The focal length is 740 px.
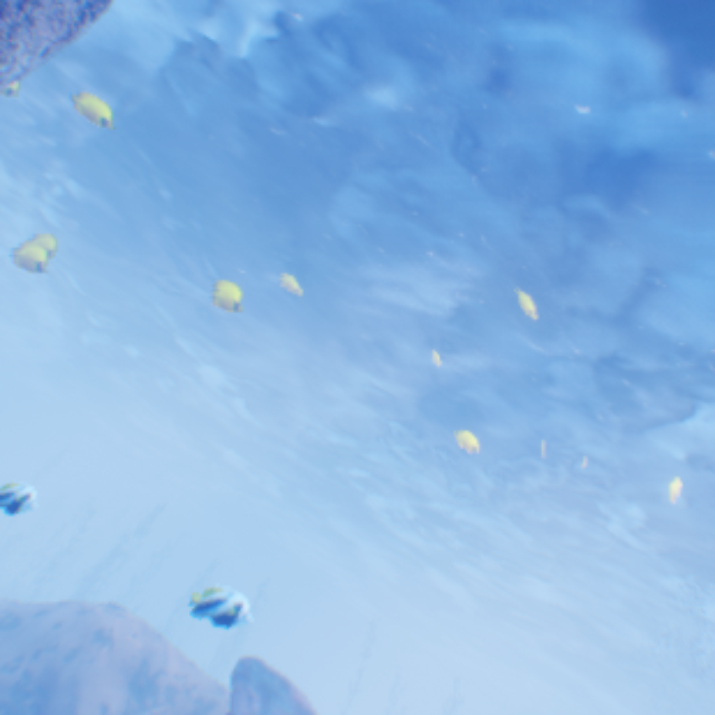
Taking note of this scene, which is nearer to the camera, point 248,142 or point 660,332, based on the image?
point 660,332

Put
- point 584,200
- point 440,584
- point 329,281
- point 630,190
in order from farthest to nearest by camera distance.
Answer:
1. point 440,584
2. point 329,281
3. point 584,200
4. point 630,190

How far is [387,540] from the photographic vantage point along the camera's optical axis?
46.5 m

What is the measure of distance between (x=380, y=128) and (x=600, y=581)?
23762mm

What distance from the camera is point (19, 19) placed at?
308 inches

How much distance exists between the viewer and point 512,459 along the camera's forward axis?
81.7 feet

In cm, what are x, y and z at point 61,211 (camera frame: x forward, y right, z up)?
(2840, -1070, 553)

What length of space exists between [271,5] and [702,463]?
14711 mm

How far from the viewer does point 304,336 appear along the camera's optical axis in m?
25.8

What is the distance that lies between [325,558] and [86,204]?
4623 centimetres

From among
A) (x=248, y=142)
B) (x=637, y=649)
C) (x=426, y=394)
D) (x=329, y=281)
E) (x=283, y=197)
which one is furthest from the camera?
(x=637, y=649)

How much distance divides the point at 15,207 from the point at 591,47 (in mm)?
26843

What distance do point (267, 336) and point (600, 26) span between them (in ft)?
64.5

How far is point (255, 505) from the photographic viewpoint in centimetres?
6201

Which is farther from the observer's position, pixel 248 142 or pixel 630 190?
pixel 248 142

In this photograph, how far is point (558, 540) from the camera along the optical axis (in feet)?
96.4

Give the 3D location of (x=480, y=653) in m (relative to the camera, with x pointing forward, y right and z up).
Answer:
(65.24, 10.81, -24.73)

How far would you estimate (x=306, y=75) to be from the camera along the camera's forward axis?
1410 cm

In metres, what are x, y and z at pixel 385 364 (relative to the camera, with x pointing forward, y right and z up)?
(24.00, 1.00, -0.12)

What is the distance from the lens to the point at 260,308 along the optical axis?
2582cm

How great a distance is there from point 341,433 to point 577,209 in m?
21.4

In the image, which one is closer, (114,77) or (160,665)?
(160,665)

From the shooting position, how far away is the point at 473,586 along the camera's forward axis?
44656mm
